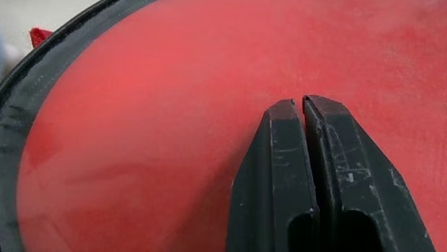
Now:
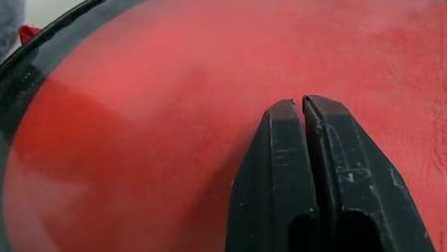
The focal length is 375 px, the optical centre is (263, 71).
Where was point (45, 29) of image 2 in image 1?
[56, 32]
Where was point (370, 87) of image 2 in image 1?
[382, 85]
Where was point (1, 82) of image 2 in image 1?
[12, 82]
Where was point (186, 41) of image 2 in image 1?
[196, 40]
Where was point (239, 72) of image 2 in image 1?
[250, 71]
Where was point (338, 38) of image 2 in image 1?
[348, 37]
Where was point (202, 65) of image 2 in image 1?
[213, 64]
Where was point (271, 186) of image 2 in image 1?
on the gripper
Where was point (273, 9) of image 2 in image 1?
[283, 7]
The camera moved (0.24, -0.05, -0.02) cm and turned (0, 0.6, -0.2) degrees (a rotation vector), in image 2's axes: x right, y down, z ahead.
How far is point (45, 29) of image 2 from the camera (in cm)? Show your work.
Match in image 1: (56, 32)
Lens distortion: small
With the camera's turn undone = (56, 32) rotated by (0, -0.6, 0.2) degrees = (51, 31)
Disparity in x = 51 - 45 = 6 px, too small to triangulate
Depth ~ 14.6 cm
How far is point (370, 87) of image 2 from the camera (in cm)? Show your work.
Match in image 1: (382, 85)
Lens distortion: small
With the camera's turn undone = (382, 85) rotated by (0, -0.6, 0.2) degrees = (378, 85)
Disparity in x = 378 - 370 = 8 px, too small to triangulate
Depth ~ 11.9 cm
